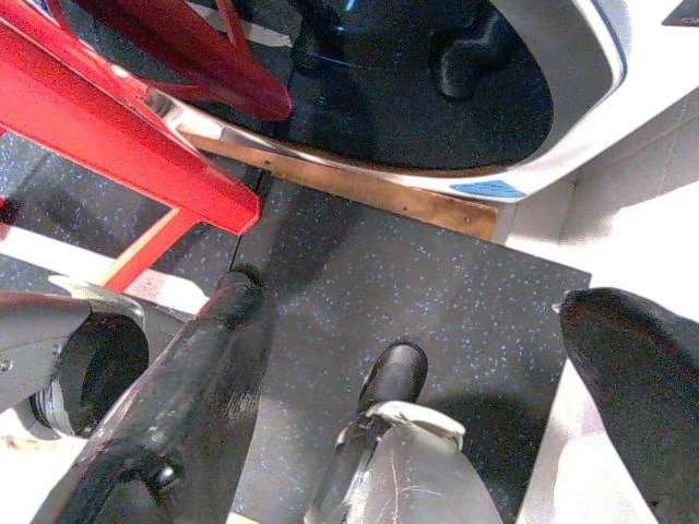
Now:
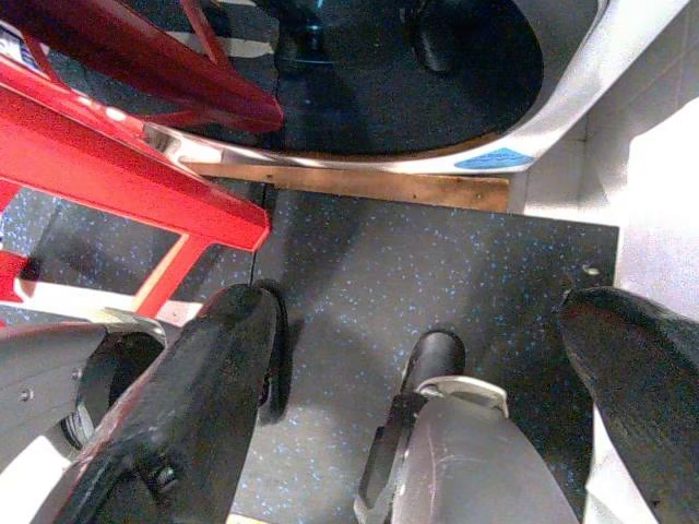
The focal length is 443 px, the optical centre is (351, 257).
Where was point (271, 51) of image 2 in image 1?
[289, 45]
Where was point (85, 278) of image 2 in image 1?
[63, 231]
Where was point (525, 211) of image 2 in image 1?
[508, 242]
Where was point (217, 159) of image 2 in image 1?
[217, 136]
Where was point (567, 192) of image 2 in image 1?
[550, 231]
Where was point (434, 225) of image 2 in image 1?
[420, 241]
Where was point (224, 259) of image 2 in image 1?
[208, 237]
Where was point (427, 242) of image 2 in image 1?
[410, 256]
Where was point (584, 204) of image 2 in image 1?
[564, 246]
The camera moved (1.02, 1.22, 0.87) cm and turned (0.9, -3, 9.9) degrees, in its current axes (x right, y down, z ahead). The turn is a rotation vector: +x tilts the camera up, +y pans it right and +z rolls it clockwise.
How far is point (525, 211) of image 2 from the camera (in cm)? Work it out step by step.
Same point in image 1: (508, 242)
Lens distortion: small
With the camera's turn undone = (508, 242) rotated by (-0.9, 3, -9.9) degrees = (530, 219)
Disparity in y = 219 - 211 = 8 px, too small to triangulate
Depth ≈ 74.8 cm
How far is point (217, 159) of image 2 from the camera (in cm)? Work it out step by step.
Same point in image 1: (217, 136)
Lens distortion: small
With the camera's turn undone = (217, 136) rotated by (-0.9, 3, -9.9) degrees = (225, 168)
Disparity in y = 168 - 159 = 9 px, too small to triangulate
Depth ≈ 77.2 cm
